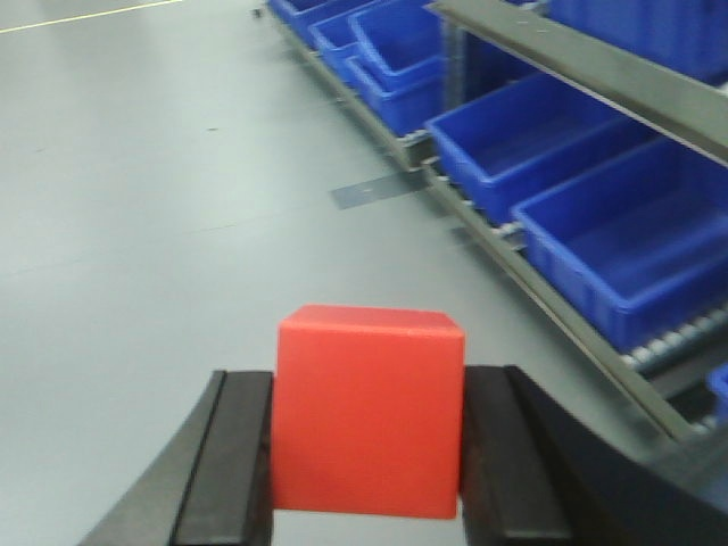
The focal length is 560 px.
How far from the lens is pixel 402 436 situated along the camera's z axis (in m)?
0.106

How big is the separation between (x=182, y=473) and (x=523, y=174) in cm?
143.3

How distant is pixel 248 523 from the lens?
8.1 cm

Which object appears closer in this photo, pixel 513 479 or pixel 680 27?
pixel 513 479

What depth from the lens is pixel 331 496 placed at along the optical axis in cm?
10.9

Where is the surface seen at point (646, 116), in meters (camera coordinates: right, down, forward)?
(0.474, -0.231, 0.966)

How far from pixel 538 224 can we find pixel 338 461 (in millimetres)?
1268

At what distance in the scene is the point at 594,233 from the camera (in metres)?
1.337

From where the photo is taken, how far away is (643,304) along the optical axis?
931 millimetres

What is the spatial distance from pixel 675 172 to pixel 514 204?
346mm

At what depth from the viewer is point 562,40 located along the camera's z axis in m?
1.235

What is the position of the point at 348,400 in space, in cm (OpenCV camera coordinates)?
(-0.3, 2.8, 10.5)

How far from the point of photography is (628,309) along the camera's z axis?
0.964 meters

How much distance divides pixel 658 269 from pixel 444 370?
1.375m

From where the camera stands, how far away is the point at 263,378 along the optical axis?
110 millimetres

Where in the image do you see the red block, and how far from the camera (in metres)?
(367, 415), 0.105 metres

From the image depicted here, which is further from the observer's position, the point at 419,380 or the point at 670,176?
the point at 670,176
